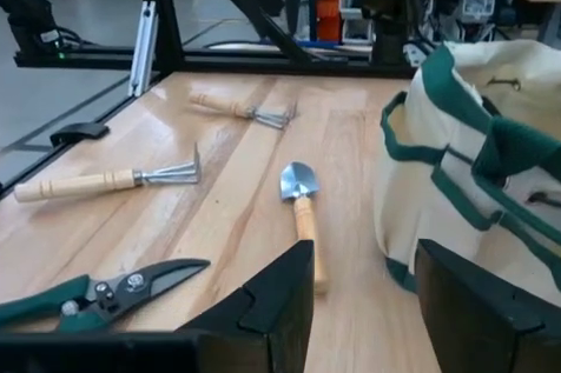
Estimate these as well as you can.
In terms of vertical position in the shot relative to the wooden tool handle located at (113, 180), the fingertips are further down.
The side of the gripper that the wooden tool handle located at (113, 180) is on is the left.
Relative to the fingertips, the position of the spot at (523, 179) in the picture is higher.
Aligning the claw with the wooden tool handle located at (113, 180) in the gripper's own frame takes 204 millimeters left and 58 millimeters down.
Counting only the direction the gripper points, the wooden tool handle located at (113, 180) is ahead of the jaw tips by 229 millimeters.
